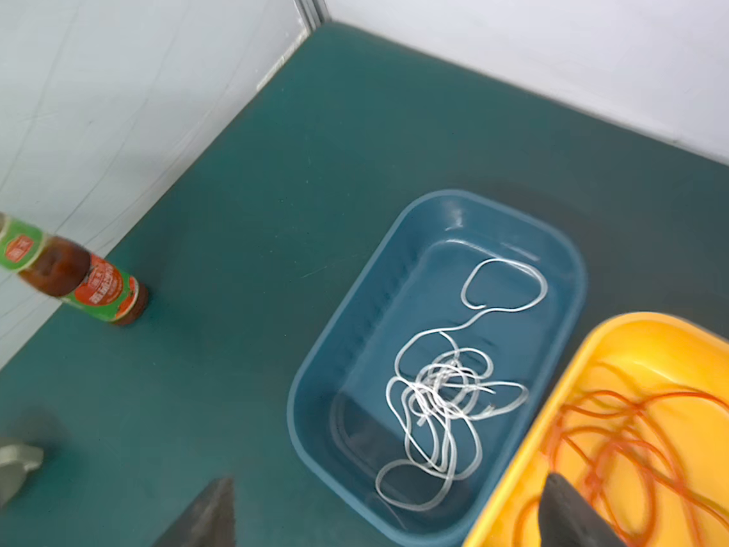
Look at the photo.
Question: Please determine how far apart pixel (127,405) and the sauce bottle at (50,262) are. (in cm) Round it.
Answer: 15 centimeters.

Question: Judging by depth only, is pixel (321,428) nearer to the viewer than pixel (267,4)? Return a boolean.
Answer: True

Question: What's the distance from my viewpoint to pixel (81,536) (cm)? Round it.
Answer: 41 centimeters.

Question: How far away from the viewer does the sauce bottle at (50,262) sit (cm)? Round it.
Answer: 40 centimeters.

